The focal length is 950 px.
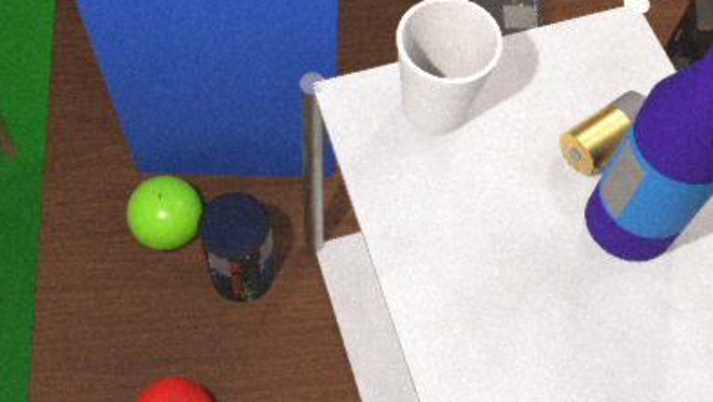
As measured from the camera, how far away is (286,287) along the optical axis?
3.145 feet

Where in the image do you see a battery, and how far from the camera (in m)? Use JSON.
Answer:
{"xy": [599, 133], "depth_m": 0.646}

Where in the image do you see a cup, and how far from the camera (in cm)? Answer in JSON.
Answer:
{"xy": [447, 53], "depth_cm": 66.8}

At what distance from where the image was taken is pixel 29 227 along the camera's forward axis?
1724 millimetres

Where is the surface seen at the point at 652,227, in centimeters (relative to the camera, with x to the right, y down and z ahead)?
(17.9, 1.5, 59.3)

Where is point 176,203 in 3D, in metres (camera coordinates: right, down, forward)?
(-0.176, 0.002, 0.920)

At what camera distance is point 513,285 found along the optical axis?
0.633m

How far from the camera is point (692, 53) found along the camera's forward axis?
93.3 centimetres

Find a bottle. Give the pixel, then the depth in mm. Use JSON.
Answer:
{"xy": [690, 133], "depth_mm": 508}

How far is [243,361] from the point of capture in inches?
36.43

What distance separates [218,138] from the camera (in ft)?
3.071

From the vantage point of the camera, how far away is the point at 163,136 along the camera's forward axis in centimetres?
93.3

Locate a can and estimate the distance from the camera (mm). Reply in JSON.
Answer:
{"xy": [237, 247], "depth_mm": 843}

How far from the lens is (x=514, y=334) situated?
0.619m
